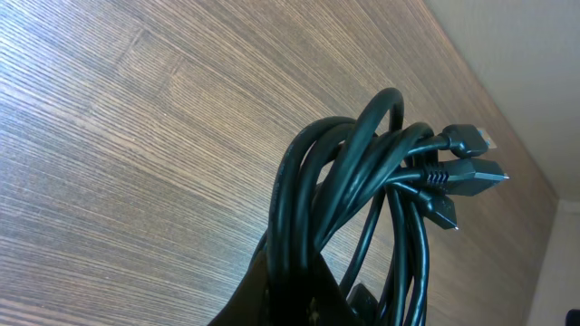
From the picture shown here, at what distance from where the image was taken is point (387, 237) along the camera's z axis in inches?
16.16

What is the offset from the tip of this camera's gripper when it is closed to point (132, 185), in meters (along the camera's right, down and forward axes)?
(-0.129, -0.016, 0.146)

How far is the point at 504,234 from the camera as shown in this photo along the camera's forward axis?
0.600 metres

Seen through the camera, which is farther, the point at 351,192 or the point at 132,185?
the point at 132,185

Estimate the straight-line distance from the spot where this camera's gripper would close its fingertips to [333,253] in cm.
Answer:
27.9

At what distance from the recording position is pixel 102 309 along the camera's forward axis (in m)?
0.234

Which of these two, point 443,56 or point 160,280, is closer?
point 160,280

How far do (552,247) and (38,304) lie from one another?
98.1 centimetres

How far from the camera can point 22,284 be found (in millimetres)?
208

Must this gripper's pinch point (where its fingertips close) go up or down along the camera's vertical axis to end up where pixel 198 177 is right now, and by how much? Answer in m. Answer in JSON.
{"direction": "up", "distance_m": 0.022}

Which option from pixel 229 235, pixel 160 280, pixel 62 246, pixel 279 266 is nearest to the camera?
pixel 279 266

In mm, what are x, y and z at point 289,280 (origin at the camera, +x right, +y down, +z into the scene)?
(0, 31, 78)

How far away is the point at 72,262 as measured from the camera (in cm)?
22.2

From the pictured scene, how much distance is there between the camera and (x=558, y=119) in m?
0.518

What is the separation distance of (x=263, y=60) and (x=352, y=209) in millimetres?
241

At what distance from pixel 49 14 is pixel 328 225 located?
0.253m

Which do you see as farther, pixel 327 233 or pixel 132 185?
pixel 132 185

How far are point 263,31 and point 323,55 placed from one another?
0.256 ft

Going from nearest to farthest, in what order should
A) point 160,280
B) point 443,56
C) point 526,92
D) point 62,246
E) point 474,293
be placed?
point 62,246
point 160,280
point 443,56
point 526,92
point 474,293

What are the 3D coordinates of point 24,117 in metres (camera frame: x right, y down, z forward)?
(-0.187, -0.033, 0.203)

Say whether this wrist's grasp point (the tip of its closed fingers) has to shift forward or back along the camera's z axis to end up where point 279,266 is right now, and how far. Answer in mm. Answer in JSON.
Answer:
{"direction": "back", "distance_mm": 17}

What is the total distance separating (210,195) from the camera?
0.276 meters

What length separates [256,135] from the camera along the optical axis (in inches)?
11.71

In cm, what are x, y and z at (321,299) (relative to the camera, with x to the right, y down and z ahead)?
(0.7, 3.0, 6.4)

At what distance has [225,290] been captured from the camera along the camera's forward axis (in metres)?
0.288

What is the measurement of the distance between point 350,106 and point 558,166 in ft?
1.944

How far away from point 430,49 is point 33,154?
1.586 feet
